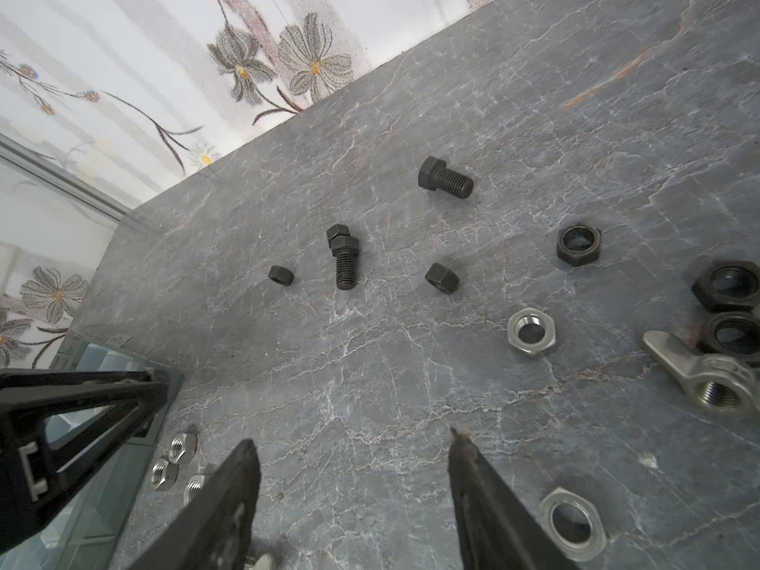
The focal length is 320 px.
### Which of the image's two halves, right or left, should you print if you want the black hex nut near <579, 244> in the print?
Right.

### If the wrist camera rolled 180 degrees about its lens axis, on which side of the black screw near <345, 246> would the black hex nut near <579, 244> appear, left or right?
Left.

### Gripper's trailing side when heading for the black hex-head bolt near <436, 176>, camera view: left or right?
Left.

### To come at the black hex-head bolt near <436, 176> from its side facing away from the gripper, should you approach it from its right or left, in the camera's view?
Right.

